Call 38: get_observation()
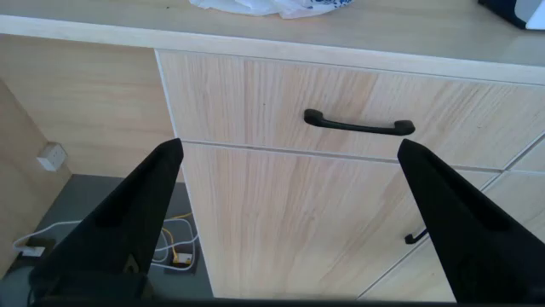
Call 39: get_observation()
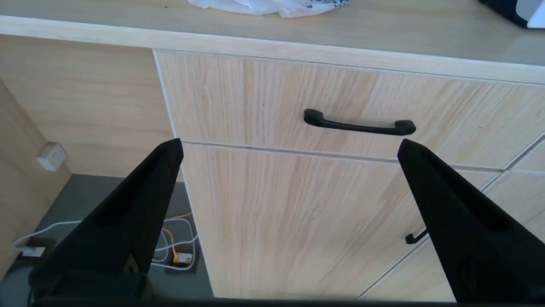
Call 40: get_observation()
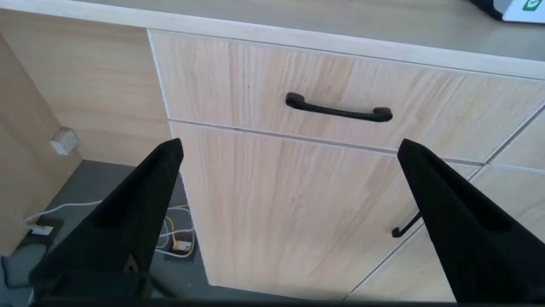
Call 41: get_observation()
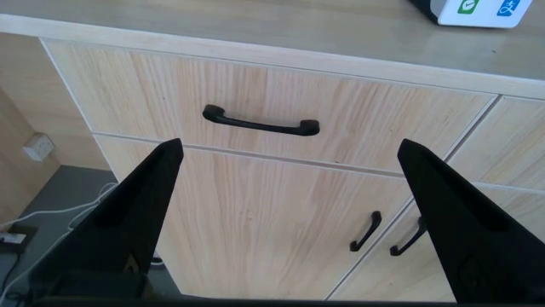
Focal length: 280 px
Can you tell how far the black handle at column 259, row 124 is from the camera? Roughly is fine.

11 inches

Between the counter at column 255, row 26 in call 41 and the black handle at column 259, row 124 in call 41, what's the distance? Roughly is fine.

4 inches

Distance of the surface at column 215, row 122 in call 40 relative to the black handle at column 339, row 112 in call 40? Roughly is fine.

6 inches

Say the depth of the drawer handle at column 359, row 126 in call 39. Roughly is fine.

12 inches

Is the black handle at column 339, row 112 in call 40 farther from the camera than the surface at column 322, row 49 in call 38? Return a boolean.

true

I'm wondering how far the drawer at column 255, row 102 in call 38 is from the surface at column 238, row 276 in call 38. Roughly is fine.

23 inches

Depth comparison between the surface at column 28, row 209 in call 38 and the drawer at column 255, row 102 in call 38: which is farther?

the surface at column 28, row 209 in call 38

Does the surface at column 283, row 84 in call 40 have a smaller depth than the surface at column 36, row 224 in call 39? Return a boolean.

true

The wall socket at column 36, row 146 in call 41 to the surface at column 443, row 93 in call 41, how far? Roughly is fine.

54 inches

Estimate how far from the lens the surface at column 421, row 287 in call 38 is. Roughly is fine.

30 inches

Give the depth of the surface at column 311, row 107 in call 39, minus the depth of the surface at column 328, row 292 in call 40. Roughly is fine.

-22 inches

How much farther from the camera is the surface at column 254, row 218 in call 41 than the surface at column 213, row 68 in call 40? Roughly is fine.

6 inches

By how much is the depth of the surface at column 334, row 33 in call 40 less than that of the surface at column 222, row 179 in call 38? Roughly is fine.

6 inches

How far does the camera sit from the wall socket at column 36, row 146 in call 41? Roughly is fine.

44 inches

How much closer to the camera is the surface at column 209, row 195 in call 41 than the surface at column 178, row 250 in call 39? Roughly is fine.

26 inches

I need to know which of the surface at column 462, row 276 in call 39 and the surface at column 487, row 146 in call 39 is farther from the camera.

the surface at column 487, row 146 in call 39

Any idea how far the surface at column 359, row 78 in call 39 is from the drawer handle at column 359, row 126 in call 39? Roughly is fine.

2 inches

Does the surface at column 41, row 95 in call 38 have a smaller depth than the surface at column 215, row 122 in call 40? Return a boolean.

false

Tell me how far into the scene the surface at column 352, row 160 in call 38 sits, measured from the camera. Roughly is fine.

14 inches

